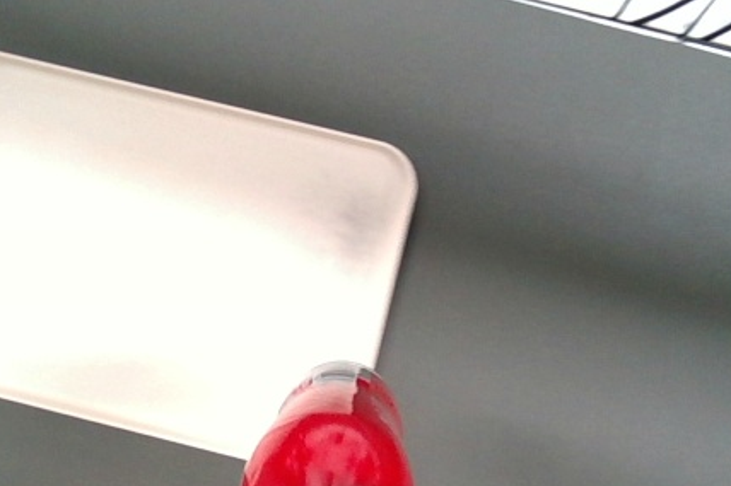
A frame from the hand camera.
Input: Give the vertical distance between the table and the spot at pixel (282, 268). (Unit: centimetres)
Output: 0.0
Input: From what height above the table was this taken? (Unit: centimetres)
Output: 52.2
